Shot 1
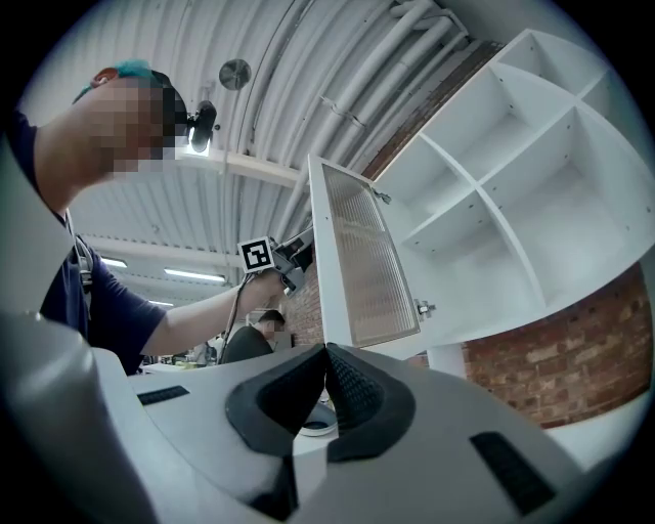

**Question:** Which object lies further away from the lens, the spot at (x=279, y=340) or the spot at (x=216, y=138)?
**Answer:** The spot at (x=279, y=340).

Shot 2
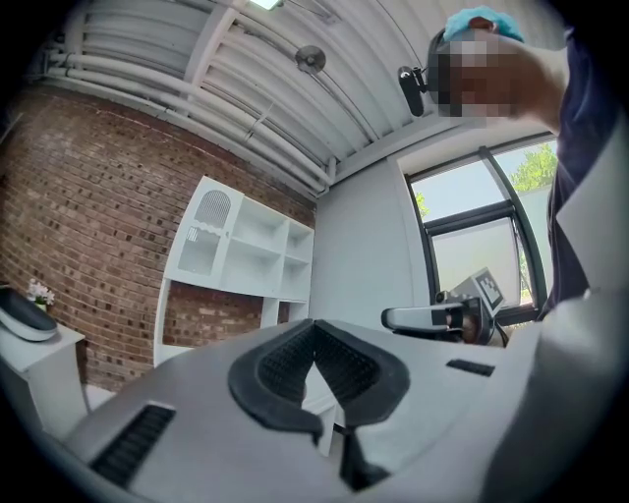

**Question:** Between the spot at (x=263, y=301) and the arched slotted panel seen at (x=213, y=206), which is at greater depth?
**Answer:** The spot at (x=263, y=301).

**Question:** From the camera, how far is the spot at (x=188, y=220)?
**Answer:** 66.9 centimetres.

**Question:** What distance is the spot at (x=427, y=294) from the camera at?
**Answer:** 85.3 centimetres.

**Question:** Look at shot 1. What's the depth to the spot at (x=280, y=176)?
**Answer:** 129.4 centimetres.

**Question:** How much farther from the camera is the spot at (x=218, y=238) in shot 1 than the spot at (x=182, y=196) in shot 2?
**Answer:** 130.3 centimetres.

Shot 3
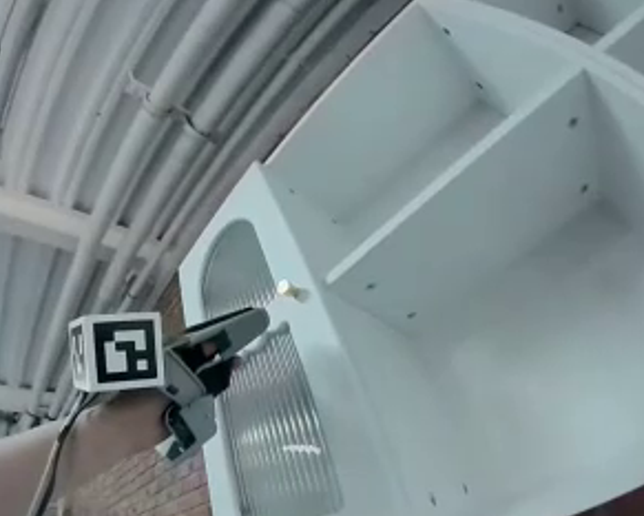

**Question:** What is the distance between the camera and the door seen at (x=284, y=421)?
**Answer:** 38.3 centimetres.

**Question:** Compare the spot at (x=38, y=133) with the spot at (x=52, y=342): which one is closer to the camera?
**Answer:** The spot at (x=38, y=133).

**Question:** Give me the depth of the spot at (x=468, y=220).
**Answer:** 43.4 centimetres.

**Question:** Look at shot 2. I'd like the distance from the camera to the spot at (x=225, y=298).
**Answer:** 101.5 centimetres.

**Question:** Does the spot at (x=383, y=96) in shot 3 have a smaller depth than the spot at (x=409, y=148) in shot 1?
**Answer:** No.

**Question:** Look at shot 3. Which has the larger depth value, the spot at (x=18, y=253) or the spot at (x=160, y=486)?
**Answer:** The spot at (x=18, y=253).

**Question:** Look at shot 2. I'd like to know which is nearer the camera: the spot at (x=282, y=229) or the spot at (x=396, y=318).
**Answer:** The spot at (x=396, y=318).

